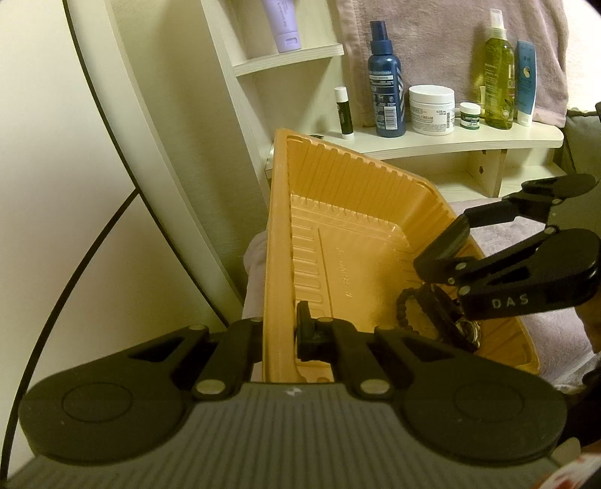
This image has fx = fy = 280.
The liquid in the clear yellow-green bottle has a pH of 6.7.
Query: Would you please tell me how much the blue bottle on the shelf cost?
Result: I'm afraid the photo can't tell me what the blue bottle cost.
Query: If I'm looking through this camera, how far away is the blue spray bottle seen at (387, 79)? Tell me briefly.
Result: The camera sees the blue spray bottle seen at (387, 79) at a depth of 273 millimeters.
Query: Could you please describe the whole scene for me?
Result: A dark gripper is in the foreground, with a ridged plastic tray tilted up behind it and some dark, beaded-looking items inside. Another black gripper reaches in from the right. Behind them, pale shelves hold assorted bottles, tubes and jars in front of a hanging towel.
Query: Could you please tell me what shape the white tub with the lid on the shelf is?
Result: The white tub is a short, wide cylinder.
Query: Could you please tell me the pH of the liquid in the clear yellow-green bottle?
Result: The liquid in that bottle has a pH of 6.7.
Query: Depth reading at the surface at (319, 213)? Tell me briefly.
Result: Measured from the camera, the surface at (319, 213) is 286 millimeters away.
